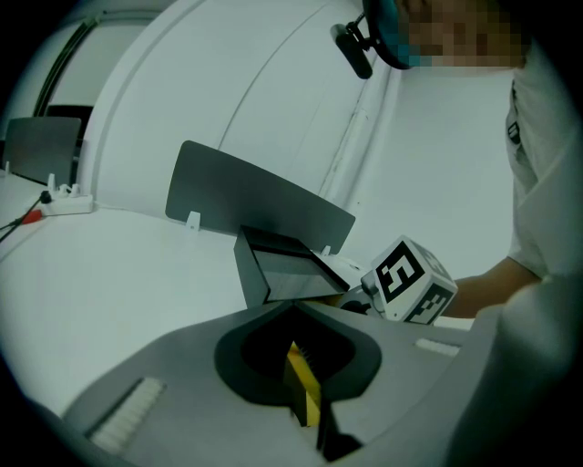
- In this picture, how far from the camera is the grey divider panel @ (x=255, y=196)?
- 0.438 m
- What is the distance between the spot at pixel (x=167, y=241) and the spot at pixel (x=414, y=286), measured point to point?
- 0.447 m
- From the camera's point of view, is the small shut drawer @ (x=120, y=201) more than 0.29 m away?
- There isn't a small shut drawer in this view.
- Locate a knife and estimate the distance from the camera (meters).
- There isn't a knife in this view.
